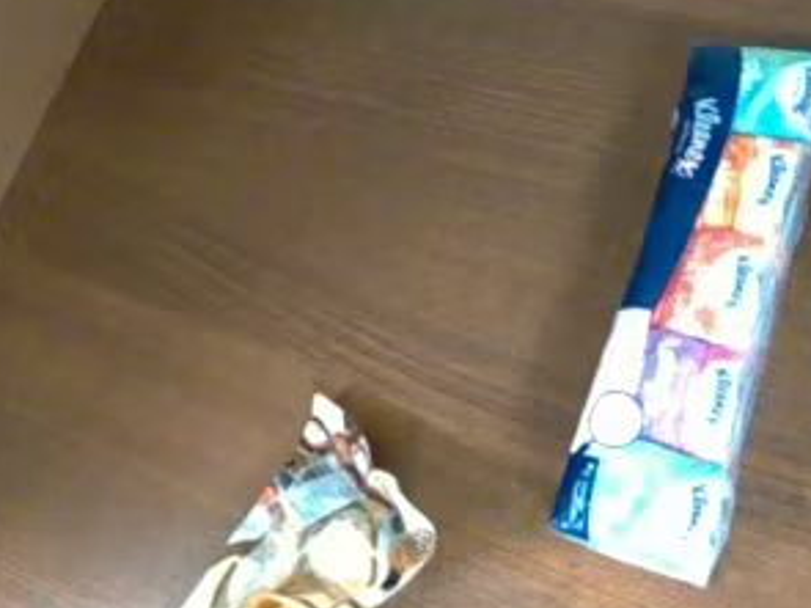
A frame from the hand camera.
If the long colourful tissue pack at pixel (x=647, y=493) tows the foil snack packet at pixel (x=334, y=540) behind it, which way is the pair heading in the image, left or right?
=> right
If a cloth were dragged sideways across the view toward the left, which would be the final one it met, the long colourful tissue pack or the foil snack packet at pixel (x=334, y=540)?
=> the foil snack packet
